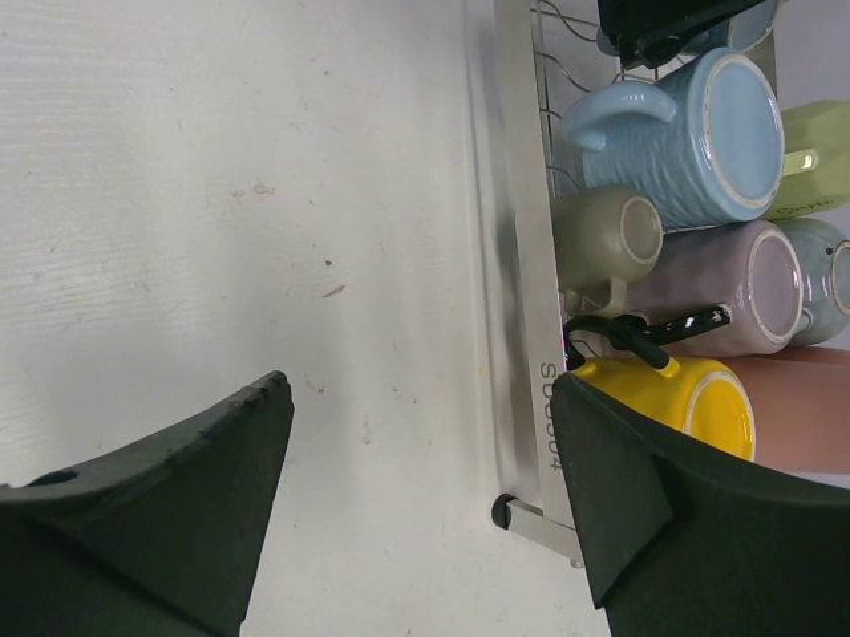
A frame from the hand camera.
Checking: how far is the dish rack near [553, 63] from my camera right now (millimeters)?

397 mm.

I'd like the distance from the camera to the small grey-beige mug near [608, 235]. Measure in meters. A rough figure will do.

0.29 m.

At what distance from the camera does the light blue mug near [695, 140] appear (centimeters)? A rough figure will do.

28 cm.

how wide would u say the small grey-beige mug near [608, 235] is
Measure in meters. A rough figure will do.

0.06 m.

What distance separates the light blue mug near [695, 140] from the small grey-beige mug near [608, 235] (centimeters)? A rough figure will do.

7 cm.

